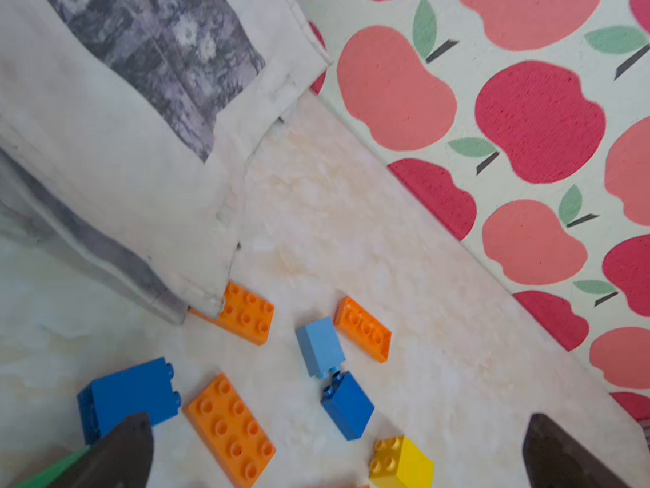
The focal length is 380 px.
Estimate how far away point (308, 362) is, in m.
0.325
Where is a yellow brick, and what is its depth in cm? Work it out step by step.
Pixel: (403, 468)
Edges: (370, 466), (432, 477)
Size in the image = √((432 − 370)² + (477 − 466)²) = 63 px
Real size ≈ 5.3 cm
Depth = focal length × real size / size in the image = 380 × 5.3 / 63 = 32.0 cm
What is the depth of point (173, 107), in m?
0.283
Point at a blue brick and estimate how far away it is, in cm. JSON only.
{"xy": [346, 404], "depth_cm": 31.8}
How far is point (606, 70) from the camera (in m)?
0.478
